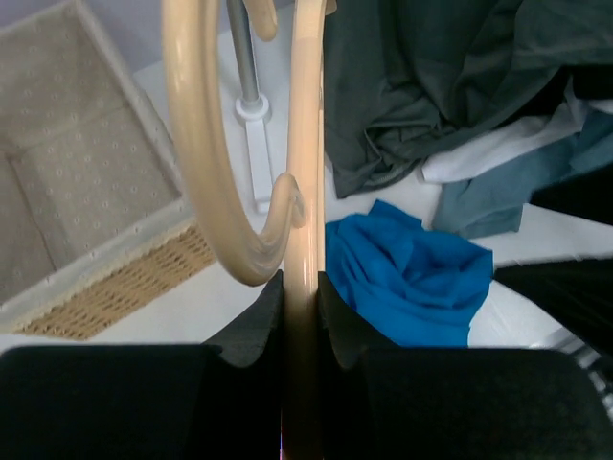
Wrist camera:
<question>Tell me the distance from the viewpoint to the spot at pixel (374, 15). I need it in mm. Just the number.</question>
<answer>514</answer>
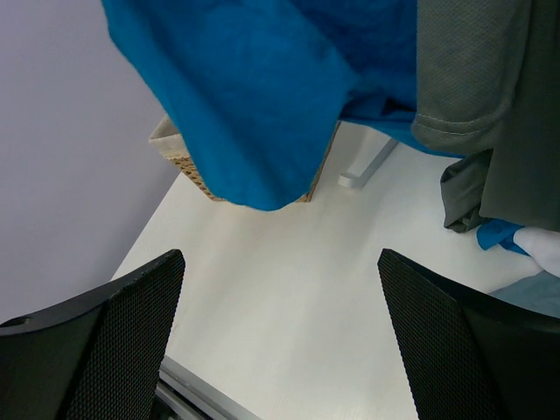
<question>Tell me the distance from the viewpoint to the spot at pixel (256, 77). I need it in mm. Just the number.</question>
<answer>258</answer>
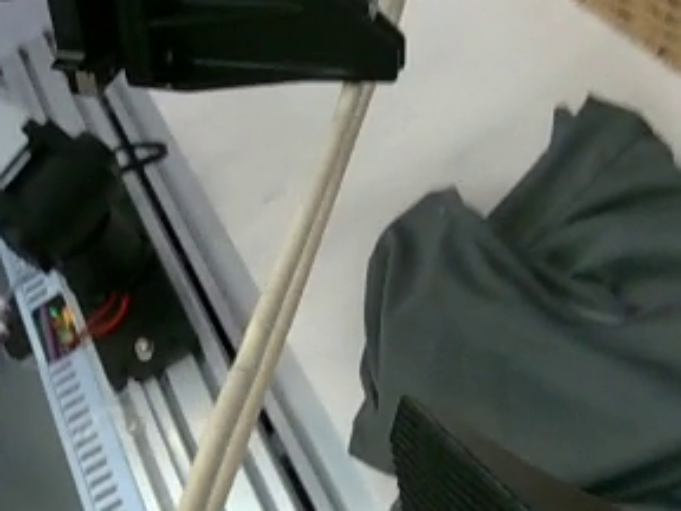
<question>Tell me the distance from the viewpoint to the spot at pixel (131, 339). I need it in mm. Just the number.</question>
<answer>642</answer>
